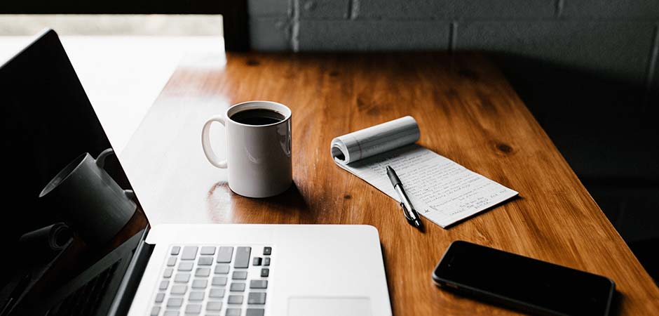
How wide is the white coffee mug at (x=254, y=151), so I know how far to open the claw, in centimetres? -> About 9.5 cm
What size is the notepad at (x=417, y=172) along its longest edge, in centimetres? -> About 21.7 cm
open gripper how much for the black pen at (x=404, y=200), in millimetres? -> About 11 mm
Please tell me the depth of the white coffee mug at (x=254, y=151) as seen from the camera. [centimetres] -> About 107.2 cm
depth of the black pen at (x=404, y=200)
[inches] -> About 43.0 in
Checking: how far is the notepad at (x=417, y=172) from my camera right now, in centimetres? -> About 116.8 cm
